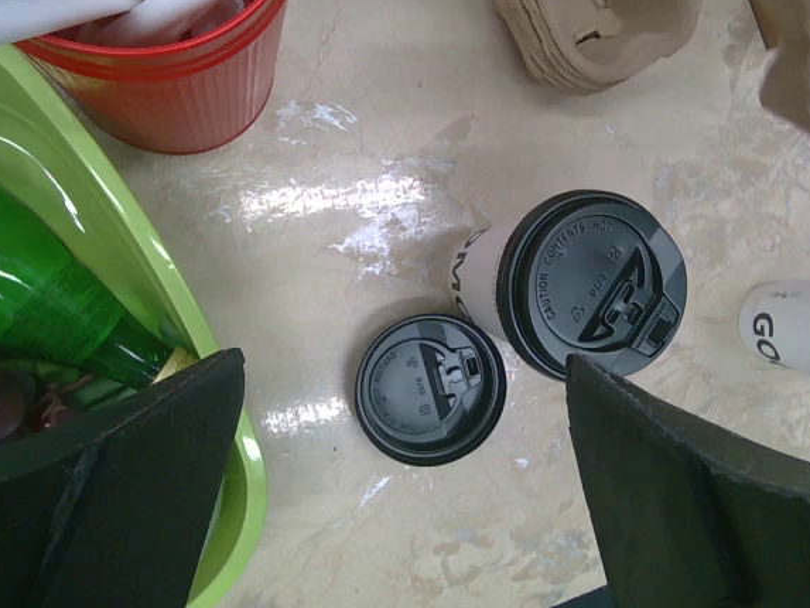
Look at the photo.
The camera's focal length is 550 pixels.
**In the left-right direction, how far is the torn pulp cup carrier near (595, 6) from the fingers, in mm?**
right by 110 millimetres

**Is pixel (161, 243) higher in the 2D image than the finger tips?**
yes

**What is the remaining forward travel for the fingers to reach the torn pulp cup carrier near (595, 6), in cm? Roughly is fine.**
26 centimetres

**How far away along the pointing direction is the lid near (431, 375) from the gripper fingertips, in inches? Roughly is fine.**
4 inches

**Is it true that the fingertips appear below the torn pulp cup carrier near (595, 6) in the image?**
yes

